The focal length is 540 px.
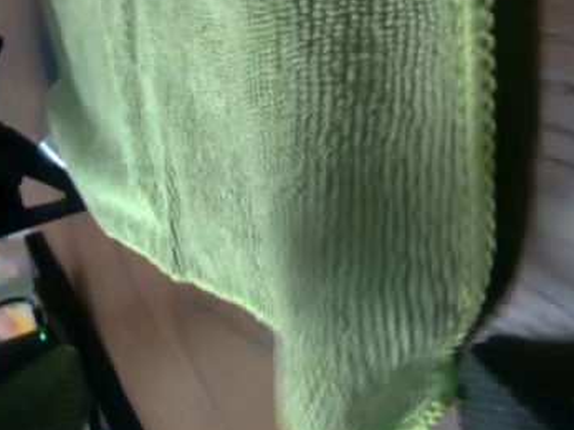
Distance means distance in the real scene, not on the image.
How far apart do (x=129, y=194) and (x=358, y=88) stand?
0.168 metres

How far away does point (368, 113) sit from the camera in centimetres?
8.3

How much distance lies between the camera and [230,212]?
156 millimetres

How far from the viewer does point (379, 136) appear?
0.271 feet

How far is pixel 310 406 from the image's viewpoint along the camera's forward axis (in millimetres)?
99

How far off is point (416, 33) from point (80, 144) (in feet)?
0.765

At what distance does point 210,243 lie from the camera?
17.1cm

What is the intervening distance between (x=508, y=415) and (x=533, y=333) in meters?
0.013

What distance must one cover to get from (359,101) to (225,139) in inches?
2.78

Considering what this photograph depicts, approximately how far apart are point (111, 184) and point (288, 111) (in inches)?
6.97

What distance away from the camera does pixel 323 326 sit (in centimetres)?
9.4

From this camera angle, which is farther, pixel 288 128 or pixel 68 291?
pixel 68 291

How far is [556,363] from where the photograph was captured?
0.268 feet

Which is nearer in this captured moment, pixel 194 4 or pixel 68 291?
pixel 194 4

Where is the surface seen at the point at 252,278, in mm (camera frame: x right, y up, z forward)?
(-10, -18, 154)

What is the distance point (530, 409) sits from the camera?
7.5cm

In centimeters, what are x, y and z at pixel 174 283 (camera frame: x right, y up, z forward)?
(-4.9, -2.9, 23.2)

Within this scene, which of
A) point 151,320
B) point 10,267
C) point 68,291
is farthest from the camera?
point 10,267

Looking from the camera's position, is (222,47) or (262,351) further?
(262,351)

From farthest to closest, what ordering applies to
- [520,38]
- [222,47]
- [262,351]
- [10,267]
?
[10,267]
[262,351]
[222,47]
[520,38]

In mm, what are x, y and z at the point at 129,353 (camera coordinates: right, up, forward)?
(-103, -91, 354)

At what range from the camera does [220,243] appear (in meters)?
0.165

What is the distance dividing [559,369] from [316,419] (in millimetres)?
41
